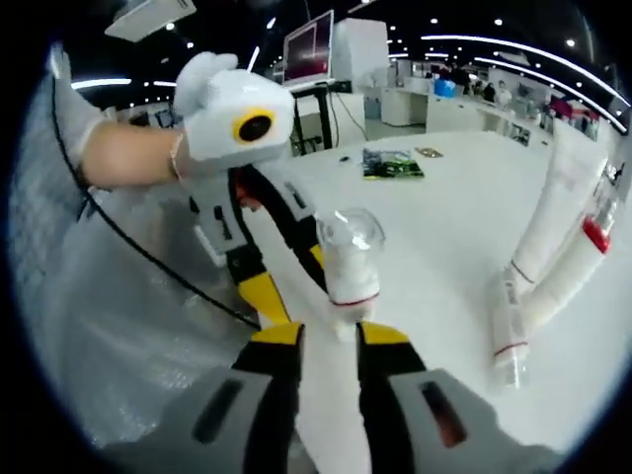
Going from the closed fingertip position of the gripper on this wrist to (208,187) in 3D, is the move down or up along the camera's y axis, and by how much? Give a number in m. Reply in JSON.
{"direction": "up", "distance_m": 0.086}

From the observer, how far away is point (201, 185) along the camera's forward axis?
0.403 ft

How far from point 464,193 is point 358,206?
0.20m

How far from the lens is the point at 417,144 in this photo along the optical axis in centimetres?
50.4

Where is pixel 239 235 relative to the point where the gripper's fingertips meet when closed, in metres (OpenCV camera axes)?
(-0.070, -0.053, 0.000)

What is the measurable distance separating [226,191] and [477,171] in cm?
49.5

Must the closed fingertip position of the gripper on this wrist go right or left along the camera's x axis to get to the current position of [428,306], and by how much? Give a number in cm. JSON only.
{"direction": "right", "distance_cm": 8.7}

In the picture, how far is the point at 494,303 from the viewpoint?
158mm

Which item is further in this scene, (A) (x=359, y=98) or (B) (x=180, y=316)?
(A) (x=359, y=98)

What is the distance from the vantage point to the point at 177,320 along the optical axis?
0.18m

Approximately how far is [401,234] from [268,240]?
0.577ft

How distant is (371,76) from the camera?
3155 millimetres

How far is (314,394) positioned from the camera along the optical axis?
127mm

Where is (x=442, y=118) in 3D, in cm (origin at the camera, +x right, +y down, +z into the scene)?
(154.2, -150.4, 214.7)

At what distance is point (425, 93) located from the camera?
2242 mm

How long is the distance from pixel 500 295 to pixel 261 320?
259 millimetres

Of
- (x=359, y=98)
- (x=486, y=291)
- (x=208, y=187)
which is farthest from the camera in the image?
(x=359, y=98)

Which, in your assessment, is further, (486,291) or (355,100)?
(355,100)

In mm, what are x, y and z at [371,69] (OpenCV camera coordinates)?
(921, -3374, 3257)

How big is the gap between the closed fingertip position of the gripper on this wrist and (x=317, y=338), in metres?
0.06

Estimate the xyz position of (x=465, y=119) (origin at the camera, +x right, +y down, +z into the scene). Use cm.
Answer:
(170.3, -137.5, 184.8)

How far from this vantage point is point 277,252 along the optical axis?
0.25 meters

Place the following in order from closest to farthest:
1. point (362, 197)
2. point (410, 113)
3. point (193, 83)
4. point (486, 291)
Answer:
point (193, 83) → point (486, 291) → point (362, 197) → point (410, 113)

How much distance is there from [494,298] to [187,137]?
0.31m

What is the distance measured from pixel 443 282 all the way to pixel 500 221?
6.96 inches

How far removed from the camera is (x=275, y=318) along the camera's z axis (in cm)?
12.5

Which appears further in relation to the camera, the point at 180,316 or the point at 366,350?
the point at 180,316
